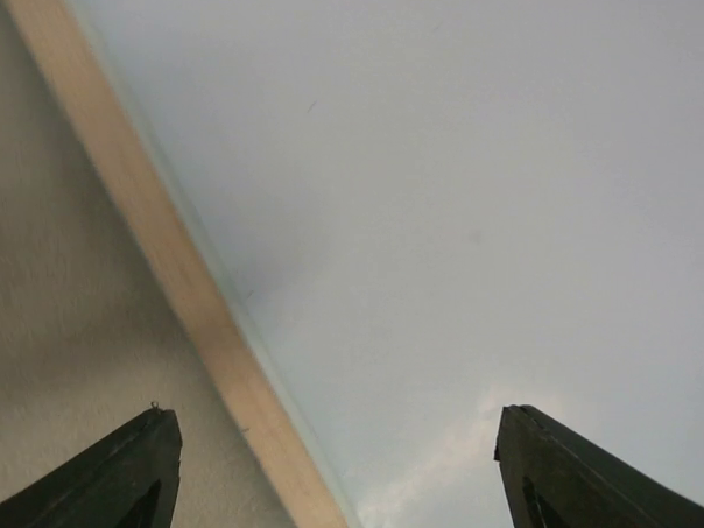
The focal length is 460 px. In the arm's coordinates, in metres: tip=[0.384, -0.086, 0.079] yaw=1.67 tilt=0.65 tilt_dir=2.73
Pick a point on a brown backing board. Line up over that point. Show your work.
Brown backing board: at (44, 20)
Spot straight below the gripper: (279, 395)
Offset right in the image ≈ -0.072 m
Offset up in the image ≈ 0.114 m
Image right, in the arm's axes = (cos(yaw), sin(yaw)) = (cos(1.67), sin(1.67)) = (-0.099, 0.995)
Image up, in the arm's axes = (-sin(yaw), cos(yaw)) = (-0.995, -0.099)
Move = offset right * image right + offset up * image up = -0.072 * (-0.099, 0.995) + 0.114 * (-0.995, -0.099) = (-0.106, -0.083) m
Goal = tip + move = (0.384, -0.086) + (-0.106, -0.083) = (0.278, -0.169) m
Distance to move = sqrt((-0.106)^2 + (-0.083)^2) = 0.135 m
Lined up already (within 0.02 m)? 0.135 >= 0.02, so no
